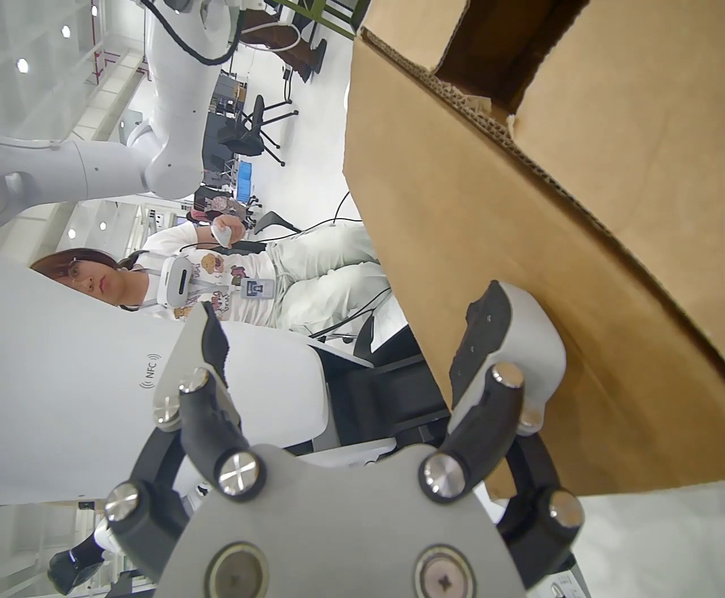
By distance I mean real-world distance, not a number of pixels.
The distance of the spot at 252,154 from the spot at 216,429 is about 3.319 metres.
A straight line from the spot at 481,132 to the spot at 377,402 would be 0.667 metres long.
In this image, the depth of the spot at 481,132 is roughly 0.106 metres.
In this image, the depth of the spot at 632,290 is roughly 0.061 metres.
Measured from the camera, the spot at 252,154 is 2.853 metres away.
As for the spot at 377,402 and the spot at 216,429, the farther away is the spot at 377,402.
